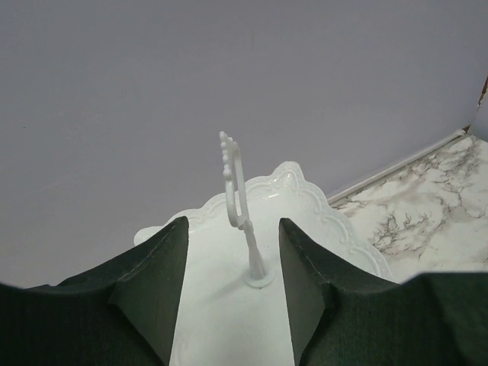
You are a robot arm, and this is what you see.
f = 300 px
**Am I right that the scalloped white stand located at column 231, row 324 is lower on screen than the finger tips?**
Yes.

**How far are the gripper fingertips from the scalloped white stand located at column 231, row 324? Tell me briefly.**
7.6 centimetres.

